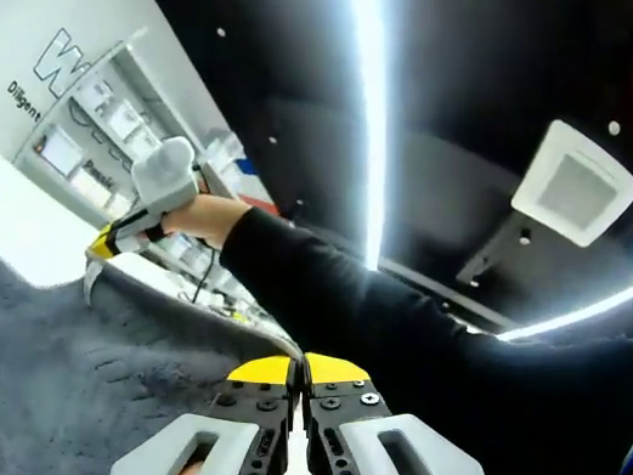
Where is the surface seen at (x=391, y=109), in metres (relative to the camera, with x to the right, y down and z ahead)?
(0.746, -1.222, 2.198)

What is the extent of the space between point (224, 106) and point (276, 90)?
958 mm

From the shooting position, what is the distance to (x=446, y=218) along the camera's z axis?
3122 millimetres

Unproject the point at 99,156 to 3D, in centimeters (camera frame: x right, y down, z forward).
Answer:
(-221.1, -86.2, 184.7)

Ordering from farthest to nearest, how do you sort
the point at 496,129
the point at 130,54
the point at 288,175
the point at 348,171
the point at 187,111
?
the point at 288,175
the point at 348,171
the point at 187,111
the point at 496,129
the point at 130,54

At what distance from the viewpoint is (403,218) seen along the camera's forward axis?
368.7 centimetres

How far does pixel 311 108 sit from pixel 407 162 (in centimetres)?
122.9

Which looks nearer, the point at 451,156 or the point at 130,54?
the point at 130,54

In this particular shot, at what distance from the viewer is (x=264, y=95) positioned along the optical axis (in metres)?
2.664

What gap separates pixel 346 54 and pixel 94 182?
2.574 metres

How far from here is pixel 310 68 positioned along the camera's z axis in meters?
2.125

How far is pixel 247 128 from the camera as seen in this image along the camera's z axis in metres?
3.384

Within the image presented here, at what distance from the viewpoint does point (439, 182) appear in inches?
105.77

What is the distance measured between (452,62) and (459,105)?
1.310ft

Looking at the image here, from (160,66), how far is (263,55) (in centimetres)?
116.3

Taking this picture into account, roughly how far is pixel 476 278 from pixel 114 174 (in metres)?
5.472

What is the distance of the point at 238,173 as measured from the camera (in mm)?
3166

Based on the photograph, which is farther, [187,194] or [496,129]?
[496,129]

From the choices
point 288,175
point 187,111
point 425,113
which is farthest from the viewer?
point 288,175

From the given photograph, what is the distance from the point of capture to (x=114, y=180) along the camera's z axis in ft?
7.029

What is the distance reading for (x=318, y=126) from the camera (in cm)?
286.6

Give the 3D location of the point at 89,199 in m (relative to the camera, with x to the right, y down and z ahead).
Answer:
(-1.975, -0.345, 1.585)

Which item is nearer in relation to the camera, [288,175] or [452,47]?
[452,47]
